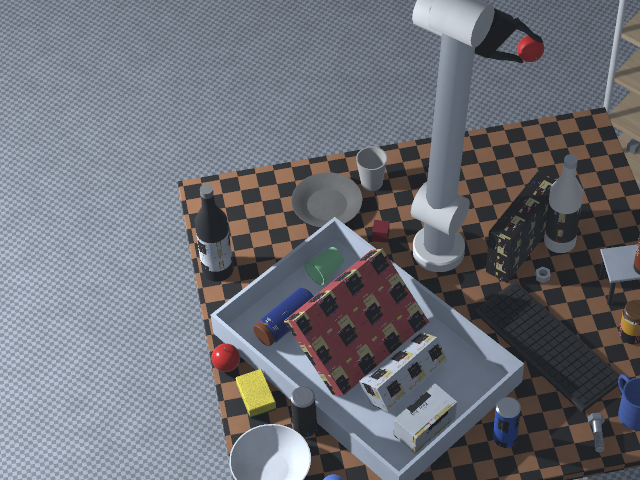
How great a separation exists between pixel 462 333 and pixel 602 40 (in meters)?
2.05

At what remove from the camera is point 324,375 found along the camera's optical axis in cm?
358.5

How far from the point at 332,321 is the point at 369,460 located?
1.053ft

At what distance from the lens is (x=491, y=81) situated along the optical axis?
17.475ft

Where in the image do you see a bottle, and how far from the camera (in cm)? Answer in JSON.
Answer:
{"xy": [213, 238], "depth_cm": 369.8}

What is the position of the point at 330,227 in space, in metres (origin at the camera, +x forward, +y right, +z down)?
(3.839, 0.025, -0.030)

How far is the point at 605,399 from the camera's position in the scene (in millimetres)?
3590

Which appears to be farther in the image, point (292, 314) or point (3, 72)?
point (3, 72)

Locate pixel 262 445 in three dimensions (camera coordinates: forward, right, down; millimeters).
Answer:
(3535, -127, 453)

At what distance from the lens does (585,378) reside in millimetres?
3606

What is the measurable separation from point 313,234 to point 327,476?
0.64m

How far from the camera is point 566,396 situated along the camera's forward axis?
358.8 centimetres

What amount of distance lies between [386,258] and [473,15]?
2.151ft

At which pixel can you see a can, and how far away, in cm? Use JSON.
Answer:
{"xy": [506, 422], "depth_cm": 343.4}

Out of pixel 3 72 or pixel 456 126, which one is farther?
pixel 3 72

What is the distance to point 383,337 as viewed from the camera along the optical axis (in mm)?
3627

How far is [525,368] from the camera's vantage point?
11.969ft

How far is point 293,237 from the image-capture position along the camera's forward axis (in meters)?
3.90
